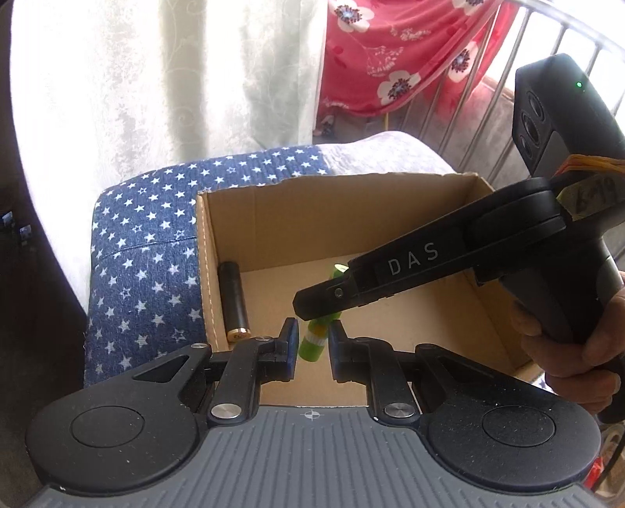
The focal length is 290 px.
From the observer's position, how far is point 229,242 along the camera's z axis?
9.98 inches

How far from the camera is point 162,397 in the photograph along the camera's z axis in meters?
0.060

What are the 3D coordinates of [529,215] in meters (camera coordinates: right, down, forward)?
(0.056, -0.011, 0.061)

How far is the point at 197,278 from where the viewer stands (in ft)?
0.890

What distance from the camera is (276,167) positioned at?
399mm

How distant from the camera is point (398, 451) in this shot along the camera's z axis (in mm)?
47

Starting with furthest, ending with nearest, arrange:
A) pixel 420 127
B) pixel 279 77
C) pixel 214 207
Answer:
pixel 420 127 → pixel 279 77 → pixel 214 207

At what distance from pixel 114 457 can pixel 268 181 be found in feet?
1.214

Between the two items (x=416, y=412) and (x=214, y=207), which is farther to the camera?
(x=214, y=207)

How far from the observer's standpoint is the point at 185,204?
1.091 ft

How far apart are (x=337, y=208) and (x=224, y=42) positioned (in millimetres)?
623

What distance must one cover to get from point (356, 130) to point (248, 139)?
1.939 ft

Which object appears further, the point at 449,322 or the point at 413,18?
the point at 413,18

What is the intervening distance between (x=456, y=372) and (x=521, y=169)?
1.097 metres

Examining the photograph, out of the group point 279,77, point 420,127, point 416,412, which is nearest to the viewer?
point 416,412

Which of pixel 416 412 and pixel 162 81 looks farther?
pixel 162 81

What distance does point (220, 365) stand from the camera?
8.7 centimetres

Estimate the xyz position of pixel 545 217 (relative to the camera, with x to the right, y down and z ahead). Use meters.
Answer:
(0.062, -0.011, 0.060)

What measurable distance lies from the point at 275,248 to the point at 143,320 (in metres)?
0.144

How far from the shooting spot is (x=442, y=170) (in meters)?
0.484

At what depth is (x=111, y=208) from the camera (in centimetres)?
31.6

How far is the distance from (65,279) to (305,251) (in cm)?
26.1

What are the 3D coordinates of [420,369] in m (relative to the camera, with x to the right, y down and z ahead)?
(0.034, 0.035, 0.084)
